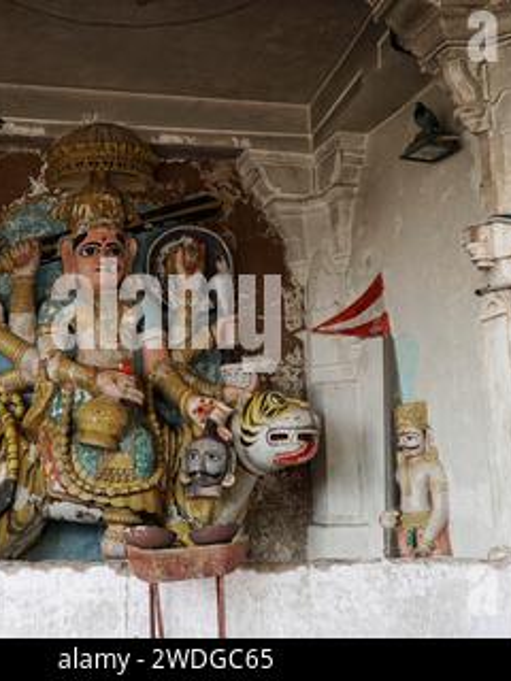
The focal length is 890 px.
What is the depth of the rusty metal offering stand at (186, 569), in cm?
257.4
